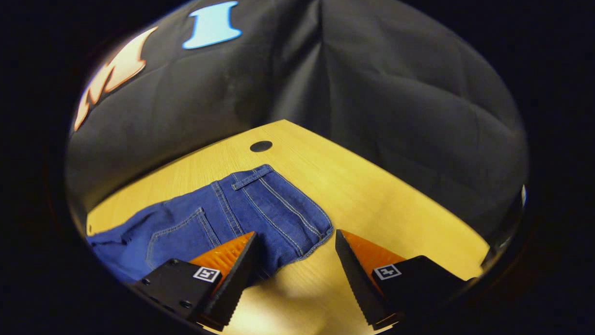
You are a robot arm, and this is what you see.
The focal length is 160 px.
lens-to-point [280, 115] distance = 52.4 cm
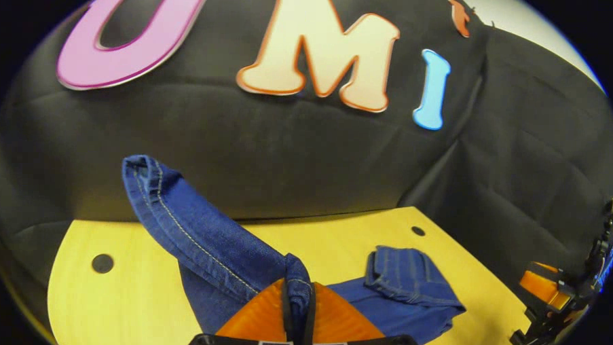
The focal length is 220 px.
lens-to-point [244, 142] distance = 37.5 cm
